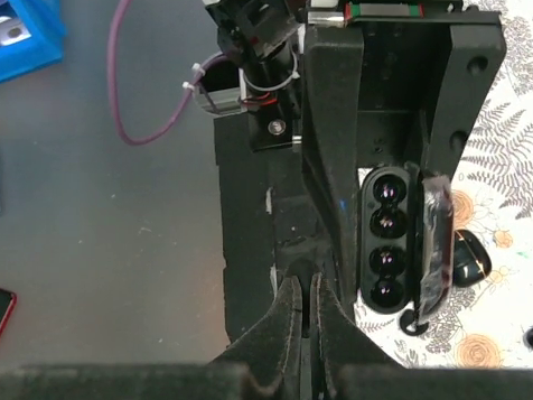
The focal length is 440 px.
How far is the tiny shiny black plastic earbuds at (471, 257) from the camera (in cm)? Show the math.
Physical size ≈ 5.0 cm
Edge pixels: (471, 232), (471, 285)
Size in pixels = 285 - 232 = 53 px
Depth = focal length * physical size / size in pixels = 440 * 5.0 / 53 = 41.5 cm
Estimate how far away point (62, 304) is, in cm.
48.7
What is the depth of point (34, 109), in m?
0.585
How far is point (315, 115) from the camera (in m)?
0.179
